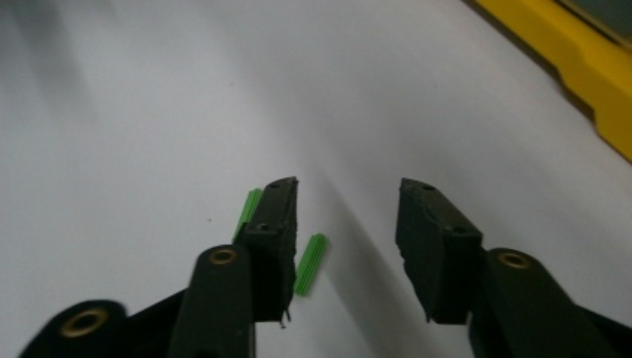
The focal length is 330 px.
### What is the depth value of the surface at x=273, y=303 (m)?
Approximately 0.075 m.

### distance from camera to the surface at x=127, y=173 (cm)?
Around 15.9 cm.

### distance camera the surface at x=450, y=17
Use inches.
Estimated at 7.0 in.

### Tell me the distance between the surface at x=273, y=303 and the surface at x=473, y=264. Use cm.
The distance is about 4.5 cm.

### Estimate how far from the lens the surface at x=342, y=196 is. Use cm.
Approximately 14.4 cm.

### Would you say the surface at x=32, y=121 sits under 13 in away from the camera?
Yes

